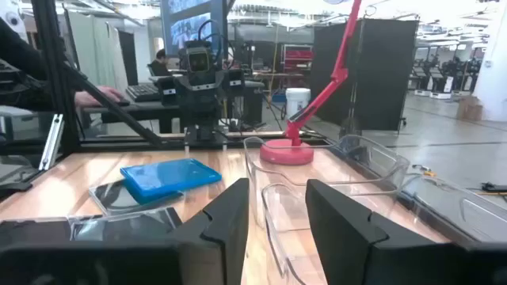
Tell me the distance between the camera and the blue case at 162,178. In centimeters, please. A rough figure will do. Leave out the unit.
51
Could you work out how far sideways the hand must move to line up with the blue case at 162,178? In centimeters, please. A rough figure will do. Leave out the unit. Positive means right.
-19
